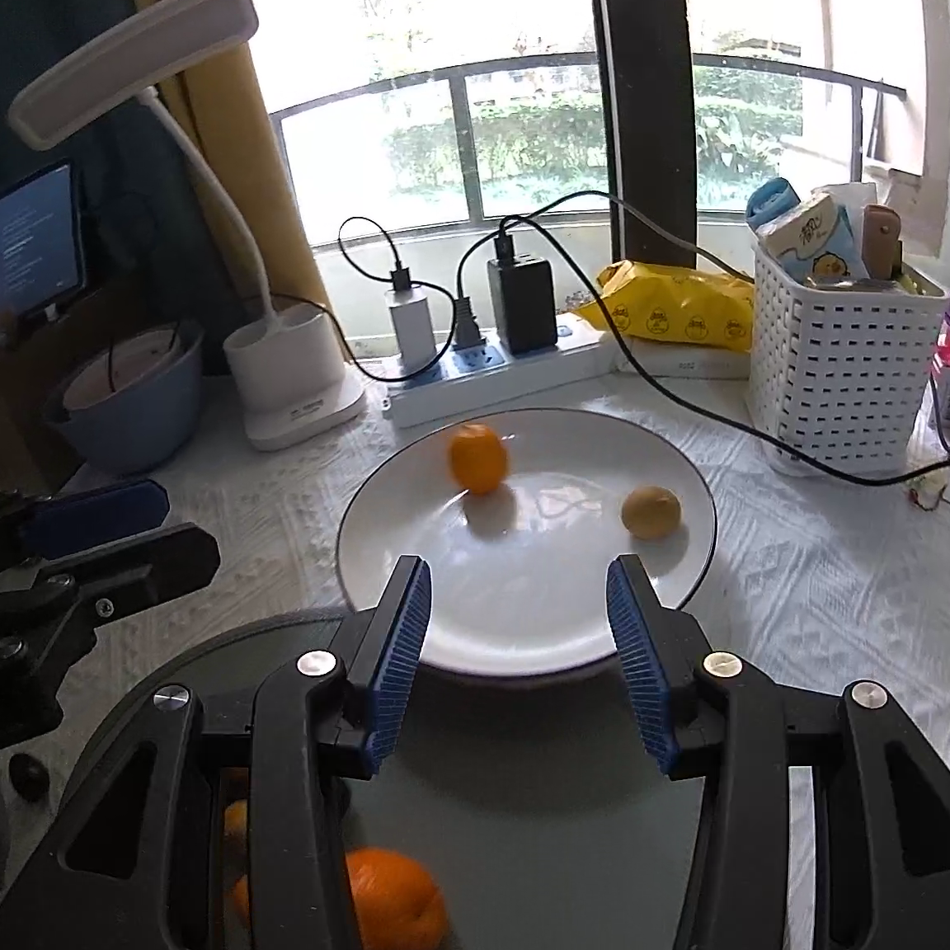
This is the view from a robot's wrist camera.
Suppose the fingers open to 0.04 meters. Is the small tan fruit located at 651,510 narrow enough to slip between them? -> yep
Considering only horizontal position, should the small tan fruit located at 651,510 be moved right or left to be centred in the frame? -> left
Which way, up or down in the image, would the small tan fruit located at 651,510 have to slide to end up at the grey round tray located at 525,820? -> down
